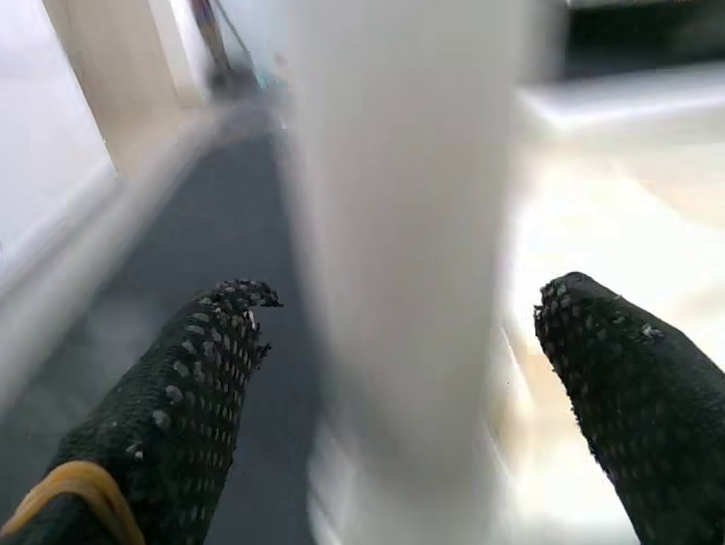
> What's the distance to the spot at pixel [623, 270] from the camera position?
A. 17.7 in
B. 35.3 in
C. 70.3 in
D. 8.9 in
D
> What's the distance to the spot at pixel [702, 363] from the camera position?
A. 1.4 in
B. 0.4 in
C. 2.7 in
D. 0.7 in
C
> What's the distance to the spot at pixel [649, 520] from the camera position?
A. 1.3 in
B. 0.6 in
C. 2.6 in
C
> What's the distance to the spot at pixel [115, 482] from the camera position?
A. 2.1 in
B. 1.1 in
A
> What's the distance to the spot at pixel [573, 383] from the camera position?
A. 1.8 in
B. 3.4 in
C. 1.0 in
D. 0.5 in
B
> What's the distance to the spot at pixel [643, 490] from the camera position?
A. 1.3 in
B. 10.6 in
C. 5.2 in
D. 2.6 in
D
